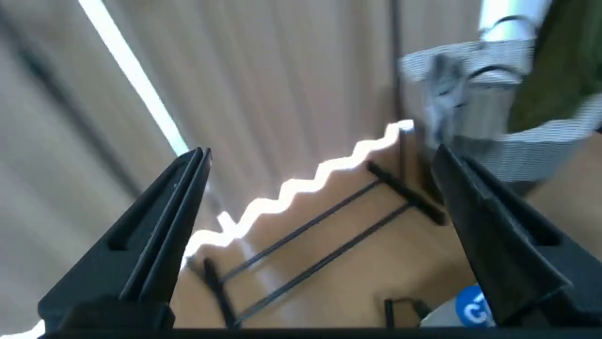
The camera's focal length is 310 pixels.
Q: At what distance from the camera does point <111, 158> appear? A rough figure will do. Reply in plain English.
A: Looks like 0.88 m.
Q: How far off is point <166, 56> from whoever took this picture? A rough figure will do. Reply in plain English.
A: About 0.82 m.
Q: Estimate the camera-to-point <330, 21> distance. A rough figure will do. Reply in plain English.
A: Its depth is about 0.96 m.
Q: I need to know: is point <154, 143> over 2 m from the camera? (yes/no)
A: No
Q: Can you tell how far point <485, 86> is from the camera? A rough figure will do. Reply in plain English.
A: Depth: 0.72 m.
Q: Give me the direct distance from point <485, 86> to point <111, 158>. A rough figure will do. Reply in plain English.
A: It comes to 1.01 m.
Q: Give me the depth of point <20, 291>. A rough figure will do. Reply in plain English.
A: Somewhere near 0.98 m.
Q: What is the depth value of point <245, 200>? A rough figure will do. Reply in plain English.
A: 1.19 m, roughly.
